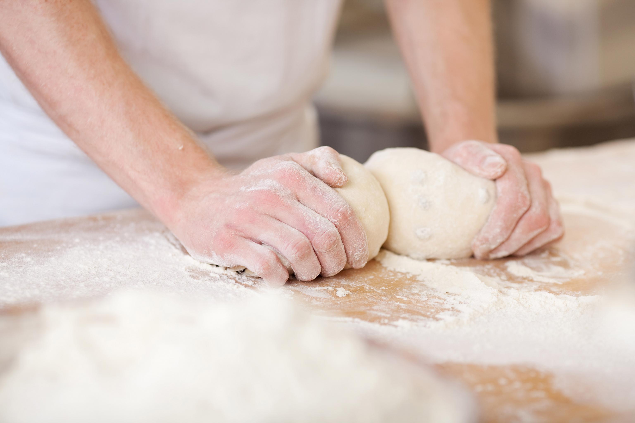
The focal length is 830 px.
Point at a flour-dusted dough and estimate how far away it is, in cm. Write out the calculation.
Pixel: (431, 202)
Endpoints: (375, 153), (472, 239)
Size in the image = sqrt((472 - 375)^2 + (239 - 153)^2) = 130 px
Real size: about 10.0 cm
Depth = focal length * real size / size in the image = 830 * 10.0 / 130 = 63.8 cm
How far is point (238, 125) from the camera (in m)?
0.777
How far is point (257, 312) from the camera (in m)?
0.454
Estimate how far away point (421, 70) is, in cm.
79.2
